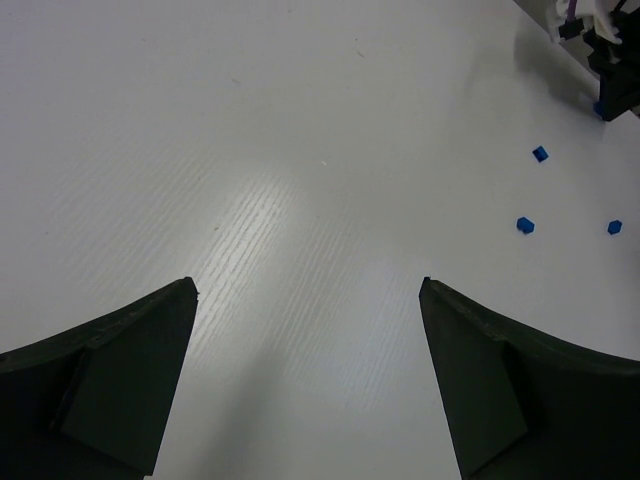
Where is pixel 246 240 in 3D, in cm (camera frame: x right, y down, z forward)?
(-5.4, 0.0, 27.4)

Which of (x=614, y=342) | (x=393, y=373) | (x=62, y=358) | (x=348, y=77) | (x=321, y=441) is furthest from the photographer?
(x=614, y=342)

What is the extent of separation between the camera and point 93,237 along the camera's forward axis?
23.5cm

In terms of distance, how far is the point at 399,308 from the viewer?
31.1cm

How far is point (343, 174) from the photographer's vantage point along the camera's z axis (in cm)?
32.5

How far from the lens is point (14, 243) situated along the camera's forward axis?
0.22m

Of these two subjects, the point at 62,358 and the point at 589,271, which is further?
the point at 589,271

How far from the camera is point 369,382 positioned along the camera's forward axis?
0.28m

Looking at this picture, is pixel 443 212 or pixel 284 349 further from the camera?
pixel 443 212

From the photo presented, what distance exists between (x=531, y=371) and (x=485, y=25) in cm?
52.4

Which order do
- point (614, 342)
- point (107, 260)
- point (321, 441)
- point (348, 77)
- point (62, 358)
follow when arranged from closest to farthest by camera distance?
point (62, 358), point (107, 260), point (321, 441), point (348, 77), point (614, 342)

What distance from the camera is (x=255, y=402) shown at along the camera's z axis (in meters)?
0.25

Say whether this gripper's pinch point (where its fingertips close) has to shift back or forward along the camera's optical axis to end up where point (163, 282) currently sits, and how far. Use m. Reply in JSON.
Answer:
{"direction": "forward", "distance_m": 0.095}

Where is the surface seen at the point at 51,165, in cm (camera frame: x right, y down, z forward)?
(-16.6, -4.6, 23.6)

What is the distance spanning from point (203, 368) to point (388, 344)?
5.35 inches

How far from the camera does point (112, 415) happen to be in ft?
0.30

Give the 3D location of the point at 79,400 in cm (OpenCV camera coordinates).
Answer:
(-5.0, 3.3, 8.0)

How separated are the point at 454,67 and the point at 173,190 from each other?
1.098 ft

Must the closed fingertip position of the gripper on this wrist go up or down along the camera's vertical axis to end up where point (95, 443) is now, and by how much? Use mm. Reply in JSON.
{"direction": "down", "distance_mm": 26}

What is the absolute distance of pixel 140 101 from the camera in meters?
0.27

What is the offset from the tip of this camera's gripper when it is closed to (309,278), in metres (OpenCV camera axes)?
(-0.004, 0.009, 0.137)

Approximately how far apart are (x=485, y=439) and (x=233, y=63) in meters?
0.31

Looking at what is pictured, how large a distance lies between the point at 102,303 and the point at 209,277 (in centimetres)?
6.3

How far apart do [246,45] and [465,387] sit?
0.31 meters

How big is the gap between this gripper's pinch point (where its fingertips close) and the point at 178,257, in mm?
135

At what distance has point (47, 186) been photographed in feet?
0.76
